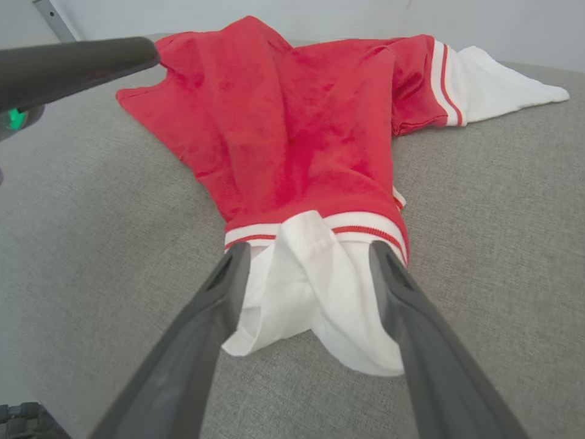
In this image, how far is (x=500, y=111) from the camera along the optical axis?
0.227 meters

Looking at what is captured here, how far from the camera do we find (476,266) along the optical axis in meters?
0.160

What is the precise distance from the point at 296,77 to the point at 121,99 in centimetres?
19.9

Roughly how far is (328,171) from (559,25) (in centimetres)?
44.6

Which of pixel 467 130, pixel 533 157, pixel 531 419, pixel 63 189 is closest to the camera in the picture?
pixel 531 419

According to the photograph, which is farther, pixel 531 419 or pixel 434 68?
pixel 434 68

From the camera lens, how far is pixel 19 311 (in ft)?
0.789

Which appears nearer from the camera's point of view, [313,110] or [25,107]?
[25,107]

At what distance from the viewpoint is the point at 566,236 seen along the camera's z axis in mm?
158

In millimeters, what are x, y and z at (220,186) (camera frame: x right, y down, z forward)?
(-54, -24, 230)

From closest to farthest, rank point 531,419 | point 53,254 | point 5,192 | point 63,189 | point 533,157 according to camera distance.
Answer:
point 531,419, point 533,157, point 53,254, point 63,189, point 5,192

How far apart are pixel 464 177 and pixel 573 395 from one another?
0.436 ft

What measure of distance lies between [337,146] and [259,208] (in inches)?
2.70

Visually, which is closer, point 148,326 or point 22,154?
point 148,326

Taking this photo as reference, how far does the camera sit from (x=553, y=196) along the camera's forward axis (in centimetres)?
17.4

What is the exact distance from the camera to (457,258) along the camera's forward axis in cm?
16.5

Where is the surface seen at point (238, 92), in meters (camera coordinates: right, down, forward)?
(-0.045, -0.106, 0.254)

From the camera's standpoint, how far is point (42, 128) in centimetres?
36.5

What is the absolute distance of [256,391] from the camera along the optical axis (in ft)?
0.524

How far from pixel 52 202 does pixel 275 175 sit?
0.219 meters

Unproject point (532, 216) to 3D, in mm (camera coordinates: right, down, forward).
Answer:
(146, -2, 169)

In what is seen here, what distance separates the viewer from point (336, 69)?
0.888 feet

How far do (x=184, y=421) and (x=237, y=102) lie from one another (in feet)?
0.767
